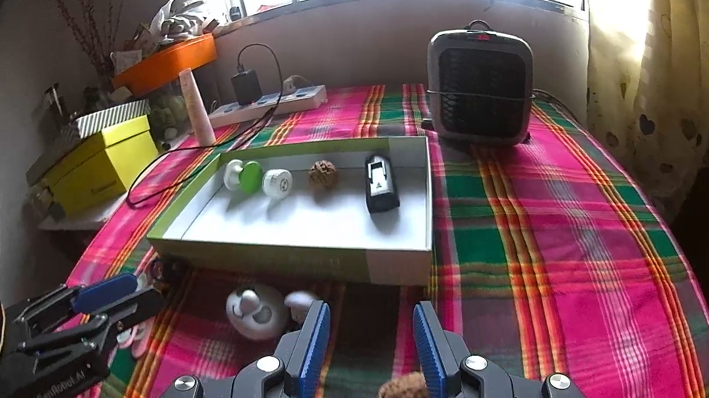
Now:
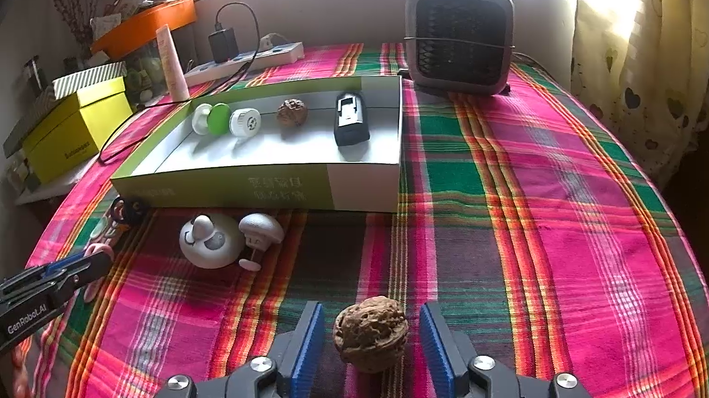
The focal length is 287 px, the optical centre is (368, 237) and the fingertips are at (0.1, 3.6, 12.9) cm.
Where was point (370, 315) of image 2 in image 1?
[408, 392]
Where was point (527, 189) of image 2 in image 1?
[546, 254]
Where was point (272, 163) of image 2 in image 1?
[312, 246]
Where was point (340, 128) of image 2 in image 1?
[372, 196]
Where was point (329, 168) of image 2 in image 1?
[368, 253]
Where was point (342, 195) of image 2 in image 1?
[378, 273]
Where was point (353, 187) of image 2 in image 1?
[389, 267]
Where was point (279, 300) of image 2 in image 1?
[324, 370]
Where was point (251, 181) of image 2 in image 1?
[291, 258]
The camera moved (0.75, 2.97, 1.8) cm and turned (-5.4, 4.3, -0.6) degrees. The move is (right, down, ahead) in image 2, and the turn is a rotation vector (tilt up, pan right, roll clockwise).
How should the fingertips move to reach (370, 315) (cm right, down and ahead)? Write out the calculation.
Same point in image 1: (408, 392)
Lens distortion: too large to triangulate
Depth ≈ 10.0 cm
Right of the camera = (x - centre x) * depth / focal length = (370 - 368) * 10.0 / 287 = 0.1 cm
Down from the camera = (y - centre y) * depth / focal length = (315 - 237) * 10.0 / 287 = 2.7 cm
Offset = (right, down, depth) - fingertips = (0.1, 2.7, 10.0) - (0.1, 3.6, 12.9) = (0.0, -0.9, -2.9) cm
Between the fingers? maybe
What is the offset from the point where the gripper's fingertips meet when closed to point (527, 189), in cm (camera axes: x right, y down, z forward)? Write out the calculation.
Same point in image 1: (546, 254)
Lens distortion: too large to triangulate
Depth ≈ 17.8 cm
Right of the camera ≈ 11.2 cm
Down from the camera ≈ -3.4 cm
Offset = (right, down, depth) - fingertips = (11.2, -3.4, 17.8) - (0.1, 3.6, 12.9) = (11.1, -7.0, 4.9) cm
Between the fingers? no
